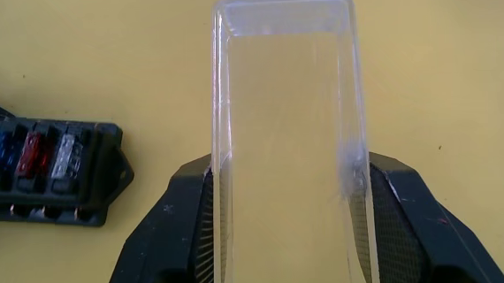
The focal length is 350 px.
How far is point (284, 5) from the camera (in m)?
0.102
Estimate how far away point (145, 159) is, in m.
0.153
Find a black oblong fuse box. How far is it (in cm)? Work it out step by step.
Position in the image: (39, 171)
Edges: (47, 221), (53, 120)
Size in pixels = √((53 - 47)² + (221 - 120)²) = 101 px
Actual size ≈ 4.1 cm
Distance = focal length · actual size / size in pixels = 350 · 4.1 / 101 = 14.2 cm
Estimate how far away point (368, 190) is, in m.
0.083
